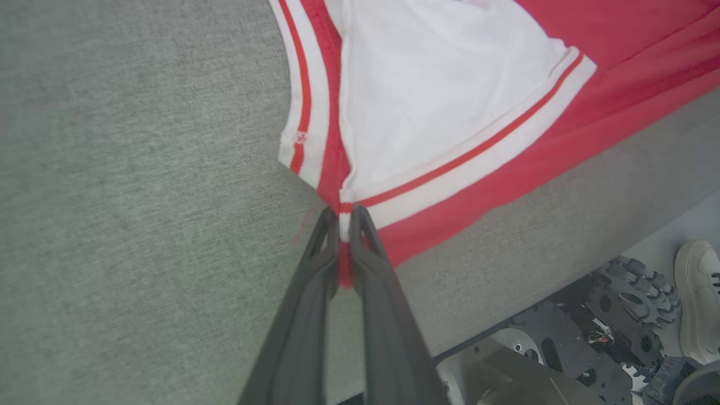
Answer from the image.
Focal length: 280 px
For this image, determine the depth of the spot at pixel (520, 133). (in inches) Approximately 5.8 in
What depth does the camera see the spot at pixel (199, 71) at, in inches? Approximately 5.0 in
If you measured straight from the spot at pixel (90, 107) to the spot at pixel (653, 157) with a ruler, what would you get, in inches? Approximately 12.9 in
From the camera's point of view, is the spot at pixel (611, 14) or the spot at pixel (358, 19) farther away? The spot at pixel (611, 14)
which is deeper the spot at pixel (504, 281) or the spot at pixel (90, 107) The spot at pixel (504, 281)
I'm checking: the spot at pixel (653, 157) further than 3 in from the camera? Yep
